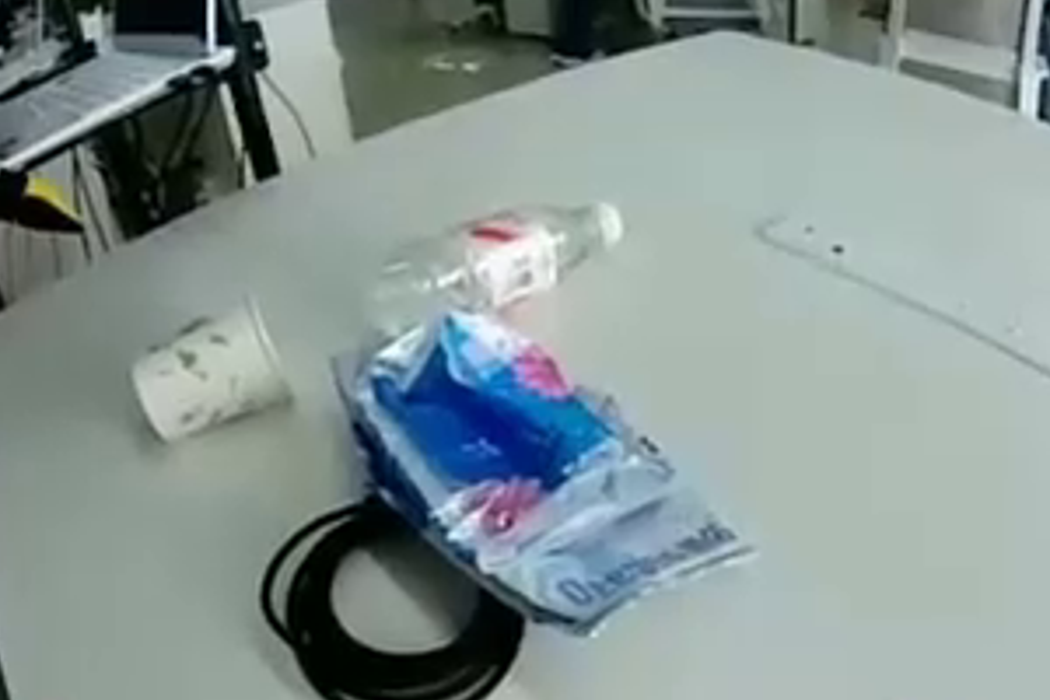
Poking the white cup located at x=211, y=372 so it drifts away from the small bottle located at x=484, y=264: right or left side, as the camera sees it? Right.
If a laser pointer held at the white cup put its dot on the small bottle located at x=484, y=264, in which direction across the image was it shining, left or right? Right.
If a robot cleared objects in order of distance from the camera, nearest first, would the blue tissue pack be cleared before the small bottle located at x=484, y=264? Yes.
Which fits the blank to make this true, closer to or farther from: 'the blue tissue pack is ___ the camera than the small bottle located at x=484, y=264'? Closer to.
